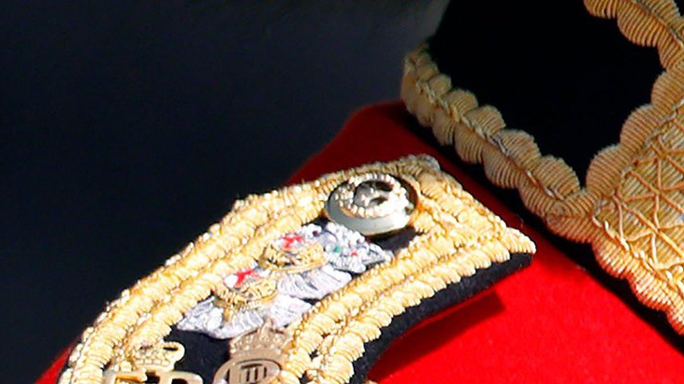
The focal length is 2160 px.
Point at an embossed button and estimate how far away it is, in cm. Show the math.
Location: (372, 205)
Endpoints: (325, 206), (415, 202)
Size in pixels = √((415 - 325)² + (206 - 202)²) = 90 px
Physical size ≈ 1.8 cm
Distance = focal length × physical size / size in pixels = 2160 × 1.8 / 90 = 43.2 cm
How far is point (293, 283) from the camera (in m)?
0.420
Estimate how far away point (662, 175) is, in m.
0.437
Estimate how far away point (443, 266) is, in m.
0.426
